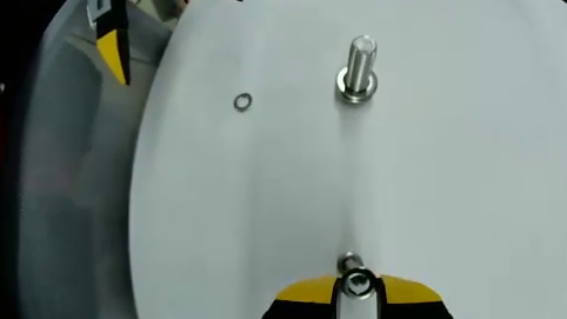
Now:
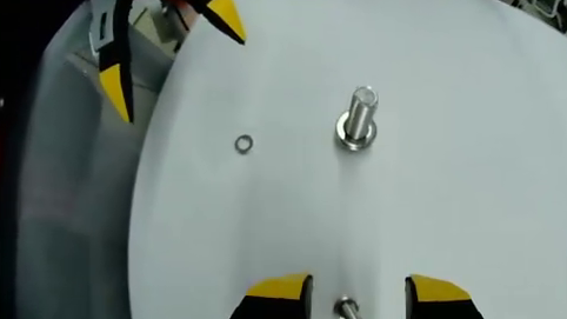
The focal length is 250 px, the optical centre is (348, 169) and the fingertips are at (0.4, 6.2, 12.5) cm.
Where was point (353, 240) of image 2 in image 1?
[355, 197]
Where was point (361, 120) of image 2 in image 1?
[361, 70]
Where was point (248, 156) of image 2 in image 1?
[247, 114]
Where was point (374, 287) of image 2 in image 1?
[379, 251]
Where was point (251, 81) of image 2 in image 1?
[250, 43]
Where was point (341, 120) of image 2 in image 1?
[341, 74]
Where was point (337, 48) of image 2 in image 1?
[336, 8]
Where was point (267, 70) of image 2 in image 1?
[266, 31]
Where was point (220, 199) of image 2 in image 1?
[219, 158]
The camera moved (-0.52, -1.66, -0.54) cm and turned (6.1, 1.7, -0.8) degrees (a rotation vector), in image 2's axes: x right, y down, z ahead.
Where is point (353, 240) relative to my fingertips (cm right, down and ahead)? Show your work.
Same point in image 1: (355, 197)
Lens distortion: too large to triangulate
Estimated depth ~ 20.2 cm
Right of the camera ~ 0.4 cm
Down from the camera ~ 5.9 cm
Offset = (right, down, depth) - fingertips = (0.4, 5.9, 20.2) - (0.4, 6.2, 12.5) = (0.0, -0.3, 7.7) cm
Between the fingers? no
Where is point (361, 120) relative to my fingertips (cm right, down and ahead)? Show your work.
Same point in image 1: (361, 70)
Lens distortion: too large to triangulate
Estimated depth ~ 18.5 cm
Right of the camera = (x - centre x) * depth / focal length = (361 - 348) * 18.5 / 250 = 1.0 cm
Down from the camera = (y - centre y) * depth / focal length = (120 - 169) * 18.5 / 250 = -3.6 cm
Offset = (right, down, depth) - fingertips = (1.0, -3.6, 18.5) - (0.4, 6.2, 12.5) = (0.6, -9.8, 6.0) cm
Between the fingers? no
